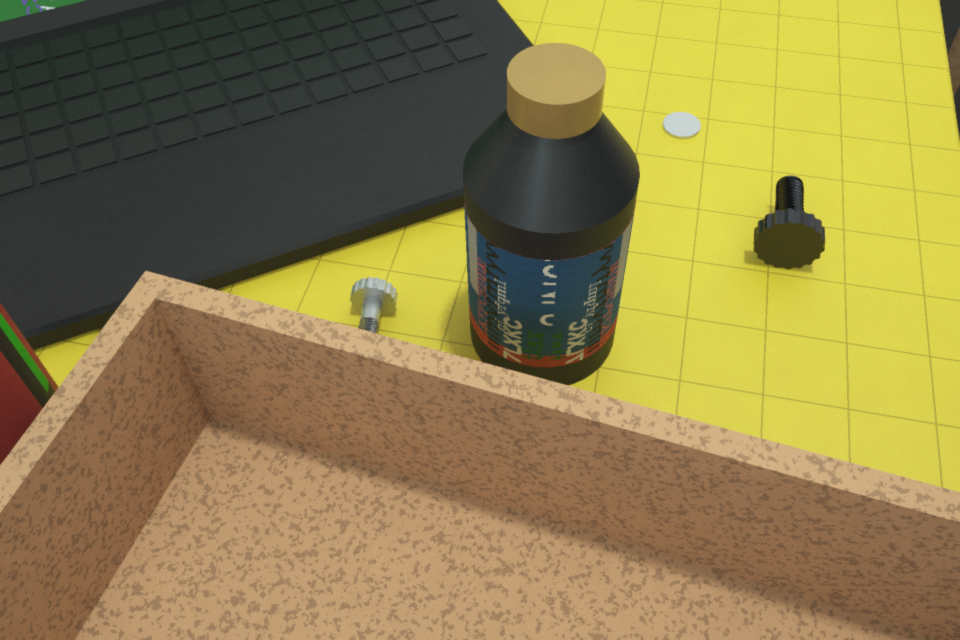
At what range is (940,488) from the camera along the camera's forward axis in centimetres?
24.7

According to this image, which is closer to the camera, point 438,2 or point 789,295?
point 789,295

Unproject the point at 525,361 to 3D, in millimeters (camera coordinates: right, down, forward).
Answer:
(17, 16, 346)

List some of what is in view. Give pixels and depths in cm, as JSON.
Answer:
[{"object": "bottle", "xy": [549, 219], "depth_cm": 28.8}, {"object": "bolt", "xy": [373, 301], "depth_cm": 37.1}]

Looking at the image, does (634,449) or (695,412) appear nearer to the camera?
(634,449)

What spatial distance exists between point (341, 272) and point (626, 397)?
135 mm

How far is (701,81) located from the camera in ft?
1.55

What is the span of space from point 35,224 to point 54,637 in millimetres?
194

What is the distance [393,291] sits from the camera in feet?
1.23

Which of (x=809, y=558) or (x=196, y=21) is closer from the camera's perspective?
(x=809, y=558)

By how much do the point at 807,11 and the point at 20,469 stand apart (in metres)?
0.46

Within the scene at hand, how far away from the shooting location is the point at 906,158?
17.15 inches

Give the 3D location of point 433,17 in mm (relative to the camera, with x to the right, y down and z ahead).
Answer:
(-25, -163, 491)

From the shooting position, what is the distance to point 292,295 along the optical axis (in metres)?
0.39

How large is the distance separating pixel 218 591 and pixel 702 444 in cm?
16.9

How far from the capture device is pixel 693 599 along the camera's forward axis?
0.30 metres

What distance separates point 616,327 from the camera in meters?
0.38

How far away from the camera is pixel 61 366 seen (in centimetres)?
37.1
